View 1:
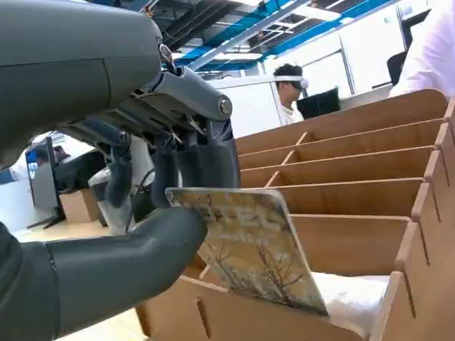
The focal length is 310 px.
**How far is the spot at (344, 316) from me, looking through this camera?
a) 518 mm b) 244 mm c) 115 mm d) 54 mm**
c) 115 mm

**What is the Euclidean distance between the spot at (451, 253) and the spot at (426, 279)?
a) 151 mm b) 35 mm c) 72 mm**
b) 35 mm

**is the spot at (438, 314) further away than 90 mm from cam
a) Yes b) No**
a) Yes

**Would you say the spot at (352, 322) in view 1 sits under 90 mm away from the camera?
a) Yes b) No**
b) No

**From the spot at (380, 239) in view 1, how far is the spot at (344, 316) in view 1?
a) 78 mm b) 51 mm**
b) 51 mm

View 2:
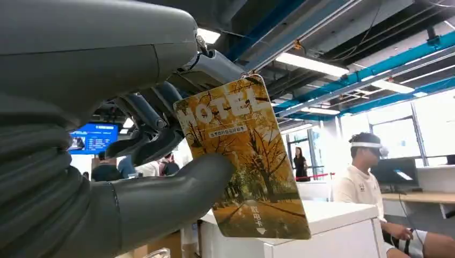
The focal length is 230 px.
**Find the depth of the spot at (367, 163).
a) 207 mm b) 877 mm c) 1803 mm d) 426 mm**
c) 1803 mm

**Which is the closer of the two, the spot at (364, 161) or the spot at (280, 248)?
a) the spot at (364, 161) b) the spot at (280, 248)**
b) the spot at (280, 248)

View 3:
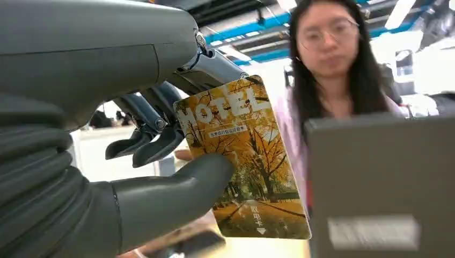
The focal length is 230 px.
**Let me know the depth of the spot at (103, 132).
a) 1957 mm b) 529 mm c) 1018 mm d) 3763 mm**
b) 529 mm

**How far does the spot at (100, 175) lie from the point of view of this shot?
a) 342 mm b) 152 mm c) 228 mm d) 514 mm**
d) 514 mm

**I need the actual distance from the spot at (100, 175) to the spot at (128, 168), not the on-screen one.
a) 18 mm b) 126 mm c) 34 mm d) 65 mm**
d) 65 mm

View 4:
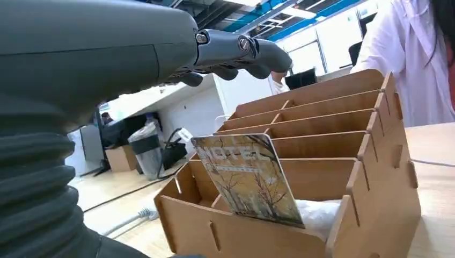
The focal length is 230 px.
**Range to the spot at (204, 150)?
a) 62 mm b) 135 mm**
b) 135 mm

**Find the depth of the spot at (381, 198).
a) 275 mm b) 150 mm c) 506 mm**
b) 150 mm

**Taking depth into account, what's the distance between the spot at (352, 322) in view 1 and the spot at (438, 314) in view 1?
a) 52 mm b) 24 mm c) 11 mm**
a) 52 mm

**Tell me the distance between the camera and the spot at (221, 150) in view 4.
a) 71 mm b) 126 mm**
b) 126 mm

